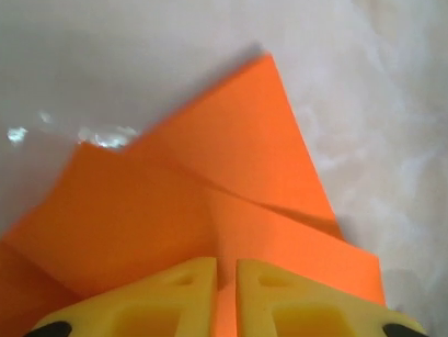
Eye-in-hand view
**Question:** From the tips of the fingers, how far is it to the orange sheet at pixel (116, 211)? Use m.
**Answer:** 0.03 m

